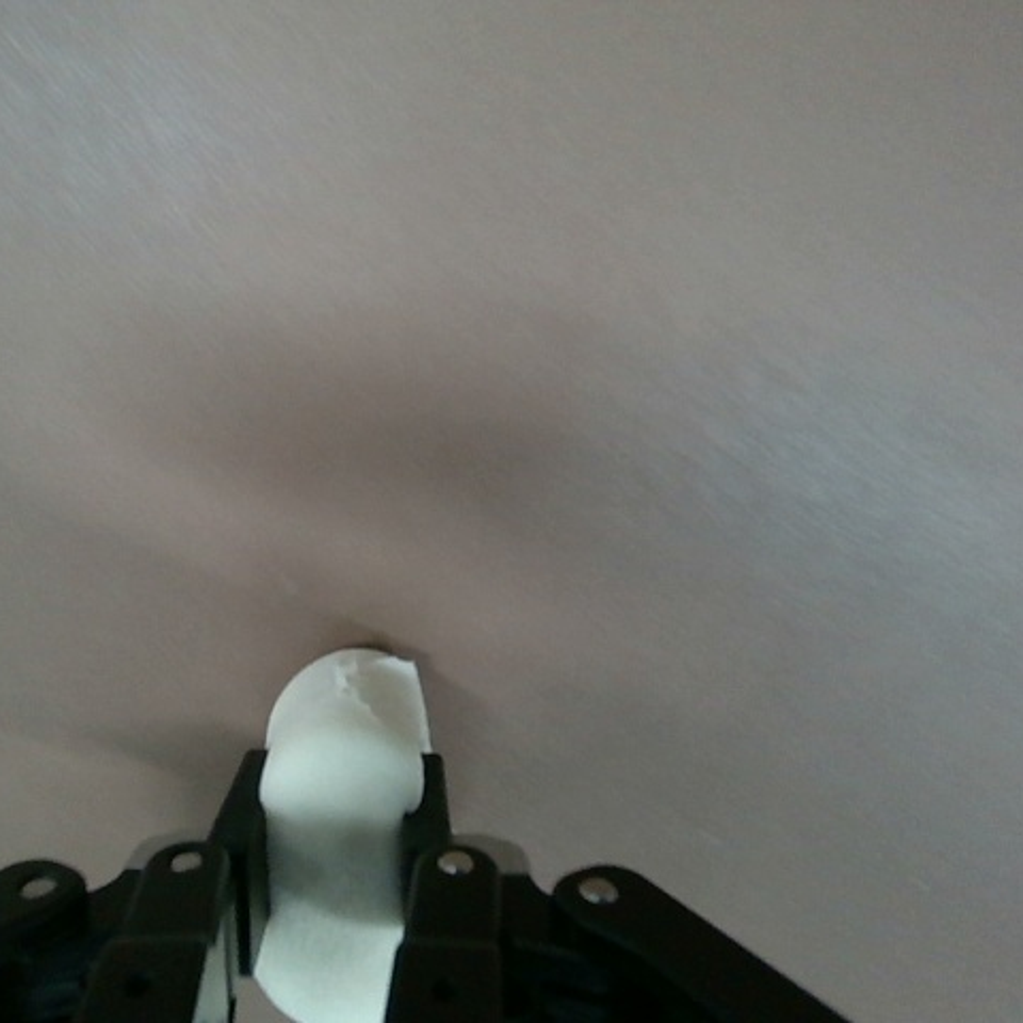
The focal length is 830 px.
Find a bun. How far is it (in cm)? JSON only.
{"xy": [342, 753], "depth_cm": 13.2}
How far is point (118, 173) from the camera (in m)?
0.132
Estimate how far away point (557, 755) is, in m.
0.164
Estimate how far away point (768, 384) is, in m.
0.145
